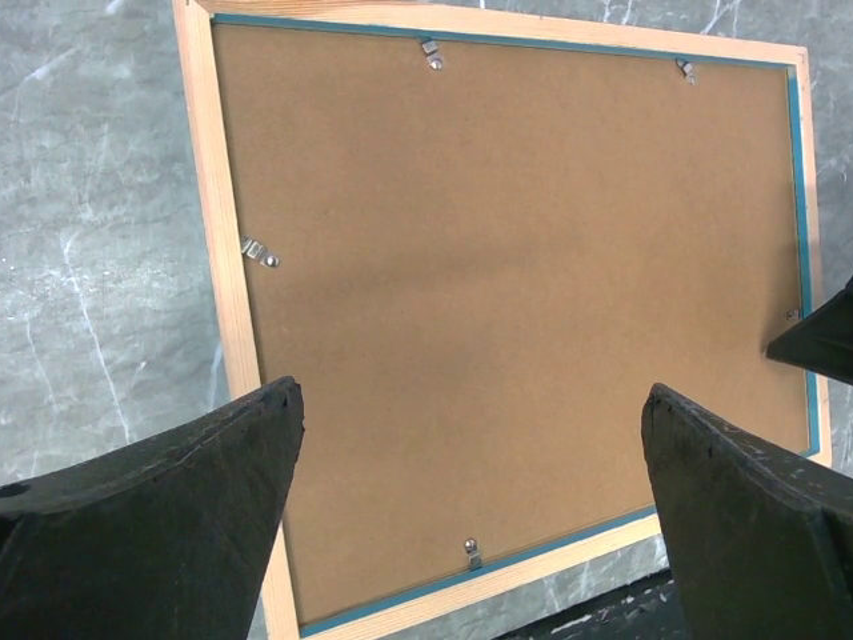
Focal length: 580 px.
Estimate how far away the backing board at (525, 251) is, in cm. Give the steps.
Actual size: about 31.0 cm
Edge pixels: (498, 44), (564, 534)
Apparent size = sqrt((564 - 498)^2 + (534 - 44)^2) = 494 px
Depth = focal length * actual size / apparent size = 580 * 31.0 / 494 = 36.4 cm
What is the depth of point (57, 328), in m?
0.257
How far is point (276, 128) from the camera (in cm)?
29.0
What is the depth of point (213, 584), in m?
0.101
